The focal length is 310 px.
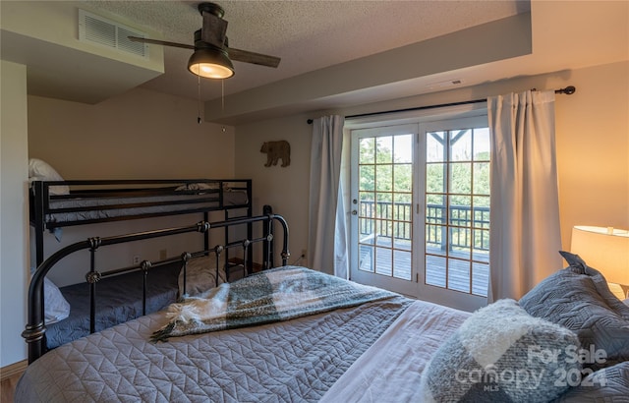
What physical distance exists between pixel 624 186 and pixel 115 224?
433 centimetres

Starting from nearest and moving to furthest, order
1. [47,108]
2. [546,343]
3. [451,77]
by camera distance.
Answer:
[546,343], [451,77], [47,108]

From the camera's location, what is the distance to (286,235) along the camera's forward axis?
231 cm

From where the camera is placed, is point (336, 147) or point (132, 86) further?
point (336, 147)

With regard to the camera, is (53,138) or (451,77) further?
(53,138)

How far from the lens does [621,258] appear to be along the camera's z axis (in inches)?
64.2

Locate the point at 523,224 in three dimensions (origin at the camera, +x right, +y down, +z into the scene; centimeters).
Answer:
(157, 17, 234)

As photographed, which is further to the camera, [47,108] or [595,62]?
[47,108]

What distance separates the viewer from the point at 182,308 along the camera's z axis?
1455 millimetres

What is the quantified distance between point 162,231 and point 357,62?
2.04 metres

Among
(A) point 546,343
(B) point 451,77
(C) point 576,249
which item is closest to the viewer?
(A) point 546,343

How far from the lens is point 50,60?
6.47 feet

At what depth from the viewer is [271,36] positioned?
7.39ft

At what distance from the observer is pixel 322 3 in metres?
1.84

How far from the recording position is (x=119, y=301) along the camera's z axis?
2484 millimetres

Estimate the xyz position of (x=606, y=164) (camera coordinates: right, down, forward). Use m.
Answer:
(1.97, -0.25, 2.10)

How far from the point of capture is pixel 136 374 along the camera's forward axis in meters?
1.03

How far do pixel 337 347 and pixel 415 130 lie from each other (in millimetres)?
2427

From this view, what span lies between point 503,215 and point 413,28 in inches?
60.0

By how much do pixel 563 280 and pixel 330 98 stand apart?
2.32 meters

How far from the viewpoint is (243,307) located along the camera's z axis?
58.7 inches

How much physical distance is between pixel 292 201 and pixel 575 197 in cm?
265

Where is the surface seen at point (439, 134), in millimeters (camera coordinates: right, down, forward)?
(1183, -636, 2947)
